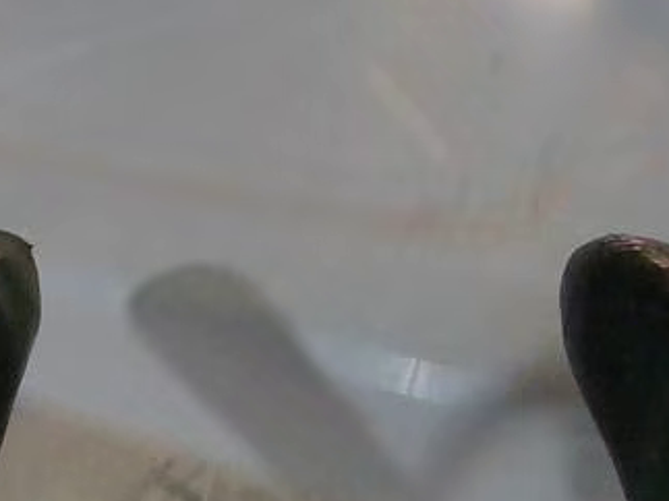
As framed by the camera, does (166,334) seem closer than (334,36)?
Yes

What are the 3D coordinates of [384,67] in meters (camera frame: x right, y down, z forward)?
(0.011, -0.041, 0.187)

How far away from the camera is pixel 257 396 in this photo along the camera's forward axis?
127 millimetres

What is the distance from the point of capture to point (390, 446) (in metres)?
0.12

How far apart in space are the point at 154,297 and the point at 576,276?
6.3cm

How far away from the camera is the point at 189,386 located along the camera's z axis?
0.13 metres

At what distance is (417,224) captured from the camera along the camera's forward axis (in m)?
0.14

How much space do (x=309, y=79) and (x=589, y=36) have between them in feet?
0.21

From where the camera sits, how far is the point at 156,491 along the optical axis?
3.411 ft

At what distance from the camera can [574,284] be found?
101 mm

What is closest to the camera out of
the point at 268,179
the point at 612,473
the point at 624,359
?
the point at 624,359

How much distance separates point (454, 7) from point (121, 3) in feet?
0.31

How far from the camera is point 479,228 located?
139mm

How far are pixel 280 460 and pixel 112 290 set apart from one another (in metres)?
0.04

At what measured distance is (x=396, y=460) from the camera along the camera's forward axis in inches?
4.82

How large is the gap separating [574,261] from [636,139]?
0.06 m

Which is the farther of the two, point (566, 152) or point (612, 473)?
point (566, 152)

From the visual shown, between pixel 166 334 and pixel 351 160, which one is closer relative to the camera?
pixel 166 334

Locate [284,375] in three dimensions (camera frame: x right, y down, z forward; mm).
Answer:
(-8, 18, 124)

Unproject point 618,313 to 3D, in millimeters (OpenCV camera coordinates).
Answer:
(29, 7, 91)

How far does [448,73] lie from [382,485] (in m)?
0.09

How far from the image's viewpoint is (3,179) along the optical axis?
0.522ft

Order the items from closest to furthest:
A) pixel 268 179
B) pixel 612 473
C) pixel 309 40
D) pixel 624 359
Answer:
pixel 624 359, pixel 612 473, pixel 268 179, pixel 309 40
